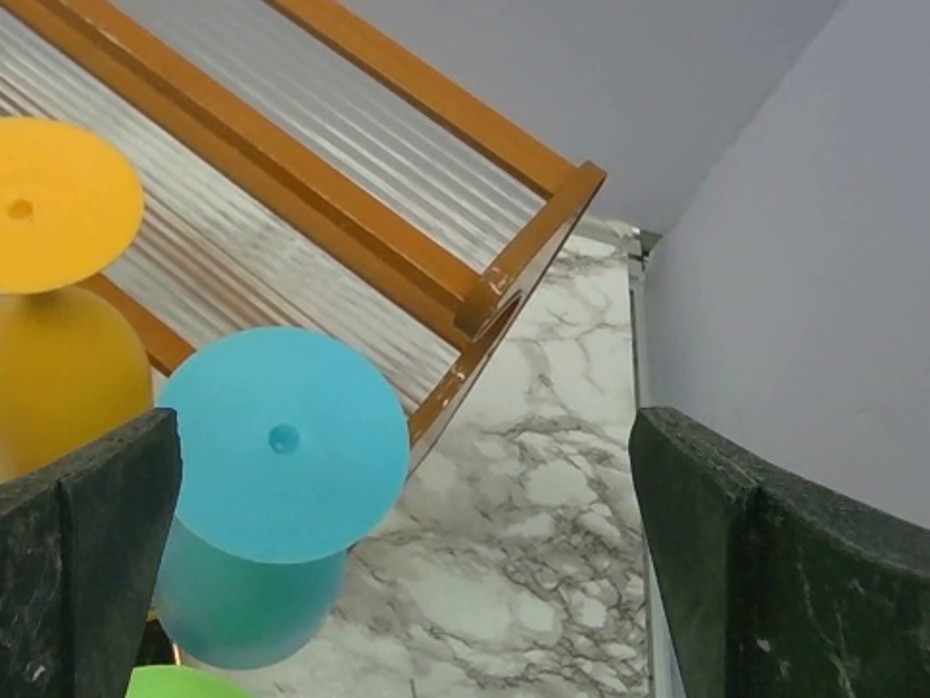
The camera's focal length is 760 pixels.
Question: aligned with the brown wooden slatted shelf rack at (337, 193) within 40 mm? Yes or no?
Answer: no

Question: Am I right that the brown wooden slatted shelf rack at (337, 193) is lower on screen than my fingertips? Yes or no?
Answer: no

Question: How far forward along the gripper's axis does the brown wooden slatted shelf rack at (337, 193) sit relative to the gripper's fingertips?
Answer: 0.153 m

